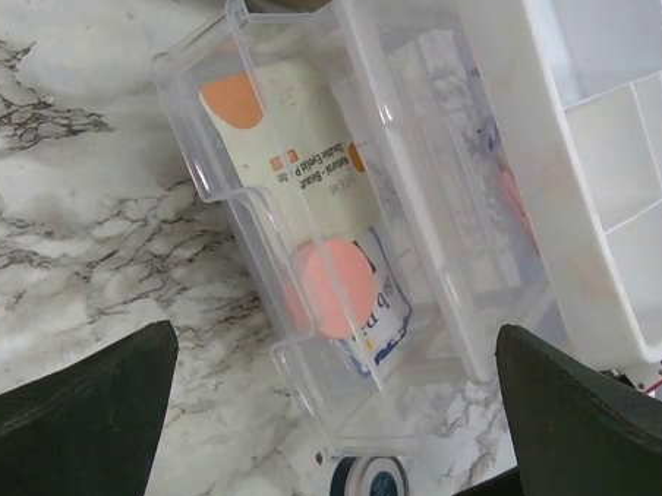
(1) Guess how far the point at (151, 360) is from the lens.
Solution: Roughly 134 mm.
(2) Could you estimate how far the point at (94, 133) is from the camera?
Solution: Roughly 333 mm.
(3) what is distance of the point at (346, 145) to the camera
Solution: Roughly 362 mm.
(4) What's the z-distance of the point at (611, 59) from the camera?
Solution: Roughly 370 mm.
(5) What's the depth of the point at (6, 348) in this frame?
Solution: Roughly 271 mm.
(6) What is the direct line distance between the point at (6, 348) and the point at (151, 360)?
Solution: Roughly 176 mm.
